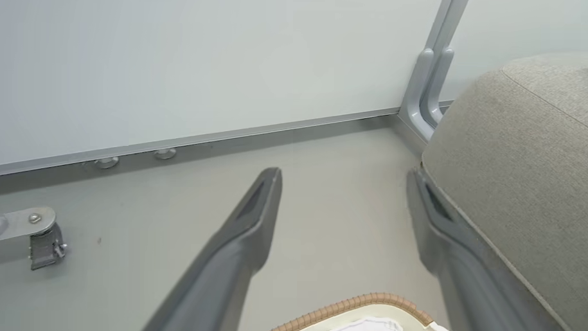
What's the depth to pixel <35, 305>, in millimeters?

451 millimetres

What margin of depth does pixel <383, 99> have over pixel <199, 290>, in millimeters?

668 millimetres

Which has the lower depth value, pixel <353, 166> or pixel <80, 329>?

Pixel <80, 329>

